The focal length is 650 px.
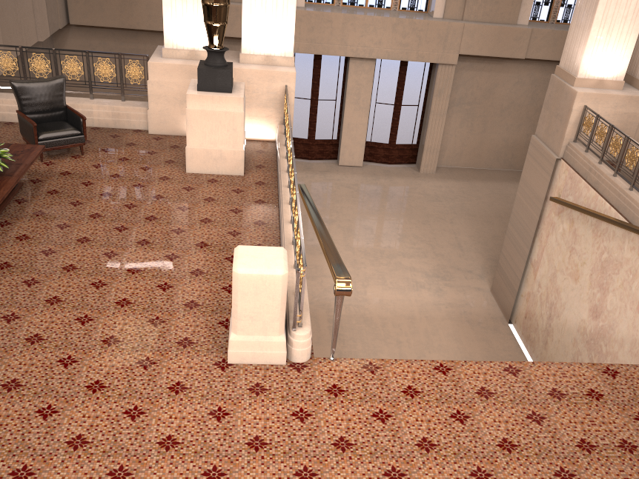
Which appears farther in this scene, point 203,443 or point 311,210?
point 311,210

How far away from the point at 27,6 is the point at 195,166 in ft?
23.3

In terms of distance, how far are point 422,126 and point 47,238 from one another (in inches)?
483

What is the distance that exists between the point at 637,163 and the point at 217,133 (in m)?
5.56

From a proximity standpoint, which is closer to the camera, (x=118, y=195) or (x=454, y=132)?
(x=118, y=195)

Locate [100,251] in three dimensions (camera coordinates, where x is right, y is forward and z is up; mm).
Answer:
(-2079, 6223, -116)

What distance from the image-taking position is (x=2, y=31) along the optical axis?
1152 cm

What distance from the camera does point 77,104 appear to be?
29.9 ft

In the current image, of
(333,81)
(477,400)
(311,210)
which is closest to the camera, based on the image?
(477,400)

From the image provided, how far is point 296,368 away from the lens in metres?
4.90

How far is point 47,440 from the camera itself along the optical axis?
4.06m

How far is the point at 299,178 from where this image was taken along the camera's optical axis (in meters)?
16.1

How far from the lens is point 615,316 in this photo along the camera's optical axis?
7.99 meters

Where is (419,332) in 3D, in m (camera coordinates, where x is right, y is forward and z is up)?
(1.64, 10.67, -1.53)

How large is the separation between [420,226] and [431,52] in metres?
4.27

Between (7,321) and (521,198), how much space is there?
8304 millimetres

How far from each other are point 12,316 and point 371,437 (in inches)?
119

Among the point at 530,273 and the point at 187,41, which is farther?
the point at 530,273

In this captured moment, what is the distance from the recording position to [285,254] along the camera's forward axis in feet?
15.9

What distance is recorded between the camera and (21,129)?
26.7 feet

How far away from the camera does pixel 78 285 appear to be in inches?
223

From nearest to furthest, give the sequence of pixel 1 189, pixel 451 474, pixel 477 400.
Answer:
pixel 451 474 → pixel 477 400 → pixel 1 189

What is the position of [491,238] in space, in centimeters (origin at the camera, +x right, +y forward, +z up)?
(367, 1400, 1)
